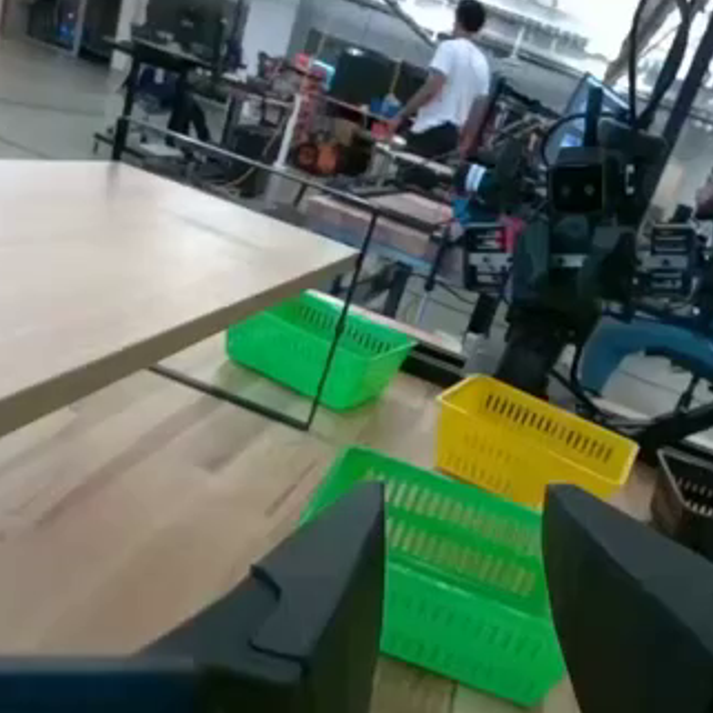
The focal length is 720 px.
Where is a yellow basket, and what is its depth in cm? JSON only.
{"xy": [518, 445], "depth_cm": 54.4}
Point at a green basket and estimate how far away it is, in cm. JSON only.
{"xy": [467, 627], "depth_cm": 34.1}
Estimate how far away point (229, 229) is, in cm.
44.4
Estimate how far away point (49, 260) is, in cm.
28.8
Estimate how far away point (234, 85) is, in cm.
309.9
